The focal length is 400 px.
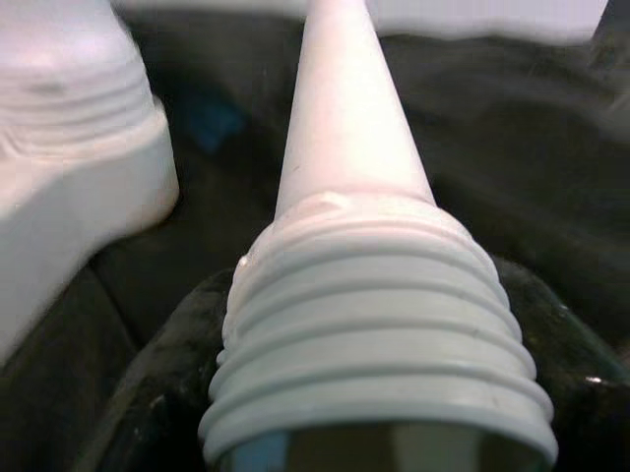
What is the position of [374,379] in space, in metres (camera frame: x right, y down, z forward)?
(0.008, 0.019, 0.051)

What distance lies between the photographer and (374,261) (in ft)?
0.178

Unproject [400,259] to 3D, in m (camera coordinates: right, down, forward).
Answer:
(0.012, 0.004, 0.055)

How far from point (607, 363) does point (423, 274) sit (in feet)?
0.096

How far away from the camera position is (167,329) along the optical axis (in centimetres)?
6.4

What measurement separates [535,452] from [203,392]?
0.151 feet

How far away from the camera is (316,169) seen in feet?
0.245

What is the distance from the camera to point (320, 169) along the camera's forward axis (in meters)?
0.074

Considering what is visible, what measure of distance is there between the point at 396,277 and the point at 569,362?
0.029m

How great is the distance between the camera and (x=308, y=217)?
0.199 feet

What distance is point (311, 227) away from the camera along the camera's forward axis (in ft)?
0.190

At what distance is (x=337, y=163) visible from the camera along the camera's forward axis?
0.243 ft

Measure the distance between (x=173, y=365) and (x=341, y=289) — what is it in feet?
0.090

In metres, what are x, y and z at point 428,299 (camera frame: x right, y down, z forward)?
(0.015, 0.009, 0.053)

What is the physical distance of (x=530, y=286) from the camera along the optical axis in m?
0.067

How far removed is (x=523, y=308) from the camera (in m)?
0.064
